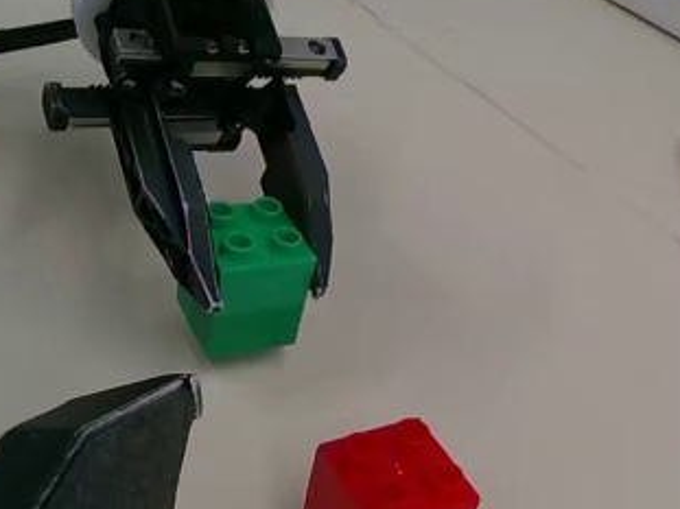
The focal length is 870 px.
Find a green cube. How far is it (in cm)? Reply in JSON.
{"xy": [267, 263], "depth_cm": 25.4}
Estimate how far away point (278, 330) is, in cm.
27.4
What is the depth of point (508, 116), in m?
0.50
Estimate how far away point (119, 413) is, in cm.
7.9
